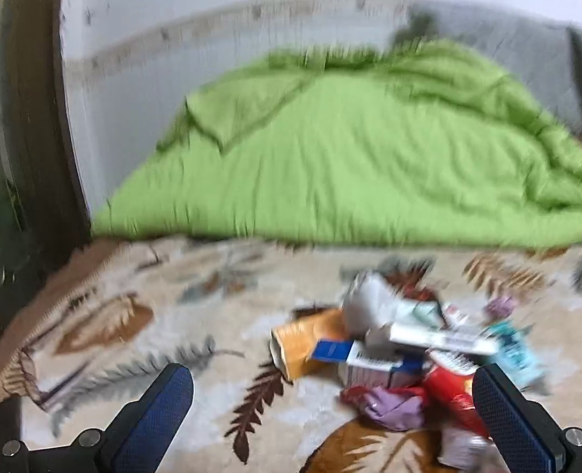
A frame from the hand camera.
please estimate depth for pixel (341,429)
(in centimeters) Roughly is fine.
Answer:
~24cm.
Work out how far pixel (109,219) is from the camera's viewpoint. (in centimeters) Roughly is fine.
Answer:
~67cm.
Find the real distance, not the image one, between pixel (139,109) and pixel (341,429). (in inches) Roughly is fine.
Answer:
~43in.
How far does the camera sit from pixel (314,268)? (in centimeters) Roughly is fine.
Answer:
~51cm.
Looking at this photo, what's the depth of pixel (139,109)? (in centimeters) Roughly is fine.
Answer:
~98cm.
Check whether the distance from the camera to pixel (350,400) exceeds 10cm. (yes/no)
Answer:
Yes.
